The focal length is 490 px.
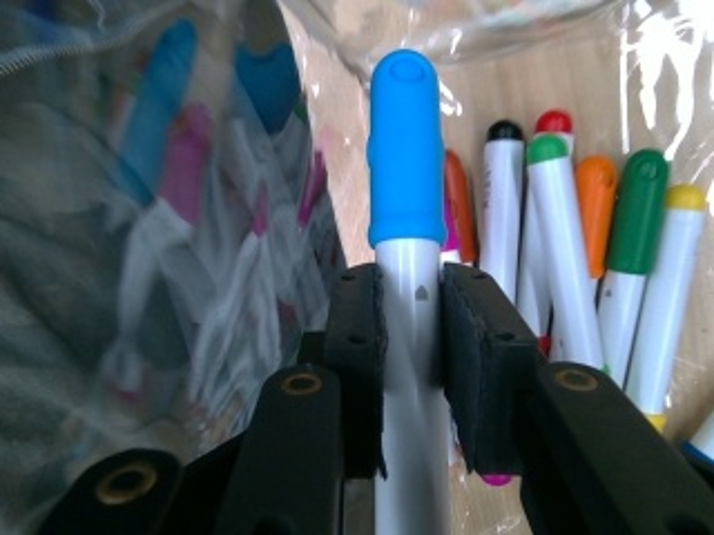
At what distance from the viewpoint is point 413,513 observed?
0.270 ft

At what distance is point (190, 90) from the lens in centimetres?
26.3

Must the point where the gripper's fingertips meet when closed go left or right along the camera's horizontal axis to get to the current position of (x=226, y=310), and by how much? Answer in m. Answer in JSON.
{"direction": "left", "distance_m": 0.080}

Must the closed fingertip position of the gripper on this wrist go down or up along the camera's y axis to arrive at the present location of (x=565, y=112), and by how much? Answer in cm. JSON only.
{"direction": "up", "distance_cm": 6.7}

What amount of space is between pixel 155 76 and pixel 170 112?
2.0 cm

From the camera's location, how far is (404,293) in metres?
0.091

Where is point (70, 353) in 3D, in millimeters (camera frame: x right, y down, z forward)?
(-124, 37, 211)

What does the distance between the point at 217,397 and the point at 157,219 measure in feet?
0.318

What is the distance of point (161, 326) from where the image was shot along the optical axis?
24.1 centimetres

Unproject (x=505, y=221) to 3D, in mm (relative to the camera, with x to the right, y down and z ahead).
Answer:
(58, -18, 187)

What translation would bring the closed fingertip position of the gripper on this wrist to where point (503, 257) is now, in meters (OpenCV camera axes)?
(0.046, -0.010, 0.077)

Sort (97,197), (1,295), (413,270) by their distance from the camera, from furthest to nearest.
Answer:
(97,197)
(1,295)
(413,270)

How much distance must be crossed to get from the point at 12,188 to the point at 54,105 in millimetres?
51

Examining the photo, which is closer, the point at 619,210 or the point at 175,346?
the point at 619,210

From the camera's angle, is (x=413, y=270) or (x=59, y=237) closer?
(x=413, y=270)

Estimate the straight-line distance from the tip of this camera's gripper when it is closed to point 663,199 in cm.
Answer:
12.5

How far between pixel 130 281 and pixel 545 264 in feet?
0.620

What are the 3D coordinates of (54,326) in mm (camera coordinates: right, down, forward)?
(-129, 25, 209)

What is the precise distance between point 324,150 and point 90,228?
11.7 cm

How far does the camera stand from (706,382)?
7.69 inches

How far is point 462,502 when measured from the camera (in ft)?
0.741

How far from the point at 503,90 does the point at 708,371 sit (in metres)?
0.143

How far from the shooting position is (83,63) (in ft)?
0.806

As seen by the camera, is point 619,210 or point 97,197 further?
point 97,197

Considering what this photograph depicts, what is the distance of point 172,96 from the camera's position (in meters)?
0.261

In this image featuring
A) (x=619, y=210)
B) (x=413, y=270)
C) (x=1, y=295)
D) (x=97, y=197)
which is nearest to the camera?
(x=413, y=270)

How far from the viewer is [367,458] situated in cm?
7.2
